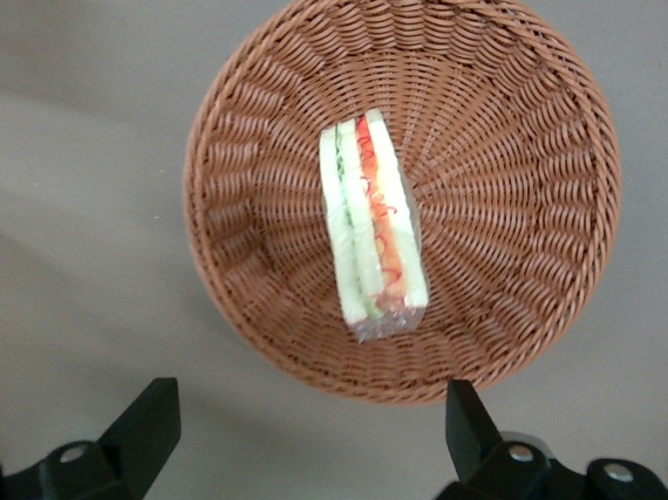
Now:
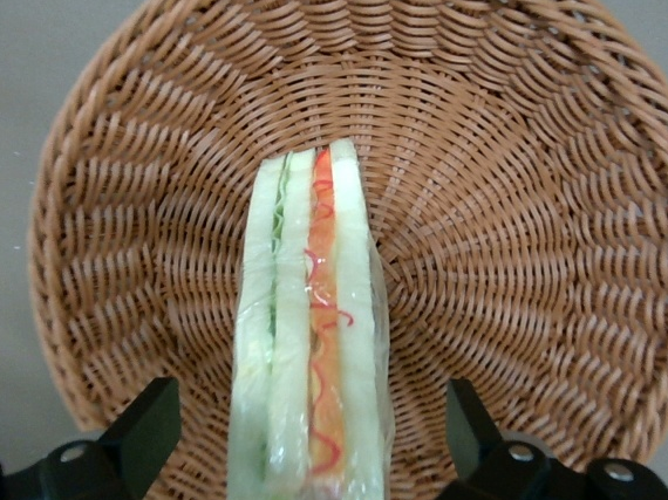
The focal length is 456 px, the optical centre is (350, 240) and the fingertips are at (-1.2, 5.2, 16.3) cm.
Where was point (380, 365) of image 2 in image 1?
[416, 235]
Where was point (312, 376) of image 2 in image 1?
[378, 241]
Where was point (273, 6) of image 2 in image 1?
[319, 31]
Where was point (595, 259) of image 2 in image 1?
[550, 167]
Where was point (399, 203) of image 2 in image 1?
[413, 146]
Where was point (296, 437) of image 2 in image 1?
[374, 270]
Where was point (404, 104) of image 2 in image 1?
[409, 81]
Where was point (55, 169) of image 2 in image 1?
[198, 152]
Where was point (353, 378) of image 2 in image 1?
[401, 238]
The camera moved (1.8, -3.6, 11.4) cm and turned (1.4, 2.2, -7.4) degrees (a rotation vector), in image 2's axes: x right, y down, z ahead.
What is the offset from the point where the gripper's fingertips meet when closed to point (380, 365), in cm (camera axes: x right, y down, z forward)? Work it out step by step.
In image 1: (416, 235)
Lens distortion: small
Corrected for the turn = (416, 235) rotated by (-1.4, -2.2, 7.4) degrees = (398, 253)
Shift in y = 253 − 365 = -112 px
Pixels from centre = 253 − 240 = 13 px
Depth = (focal length × move down − pixels from centre × move ahead) ÷ shift = (456 × (-3.6) − 13 × 11.4) ÷ (-112) = (-1641.6 − 148.2) ÷ (-112) = -1789.8 ÷ (-112) = 16.0 cm
Right of the camera = (x − centre x) × depth ÷ focal length = (380 − 350) × 16.0 ÷ 456 = 1.1 cm
Down from the camera = (y − centre y) × depth ÷ focal length = (365 − 240) × 16.0 ÷ 456 = 4.4 cm
From the fingertips = (right, down, depth) − fingertips = (1.1, 4.4, 16.0) − (-1.2, 5.2, 16.3) = (2.3, -0.8, -0.3) cm
Between the fingers? maybe
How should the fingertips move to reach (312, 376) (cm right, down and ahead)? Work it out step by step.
In image 1: (378, 241)
Lens distortion: small
Corrected for the turn = (378, 241) rotated by (-1.4, -2.2, 7.4) degrees = (359, 255)
Shift in y = 255 − 376 = -121 px
Pixels from centre = 255 − 240 = 15 px
Depth = (focal length × move down − pixels from centre × move ahead) ÷ shift = (456 × (-3.6) − 15 × 11.4) ÷ (-121) = (-1641.6 − 171) ÷ (-121) = -1812.6 ÷ (-121) = 15.0 cm
Right of the camera = (x − centre x) × depth ÷ focal length = (312 − 350) × 15.0 ÷ 456 = -1.2 cm
Down from the camera = (y − centre y) × depth ÷ focal length = (376 − 240) × 15.0 ÷ 456 = 4.5 cm
From the fingertips = (right, down, depth) − fingertips = (-1.2, 4.5, 15.0) − (-1.2, 5.2, 16.3) = (0.0, -0.7, -1.3) cm
Between the fingers? yes
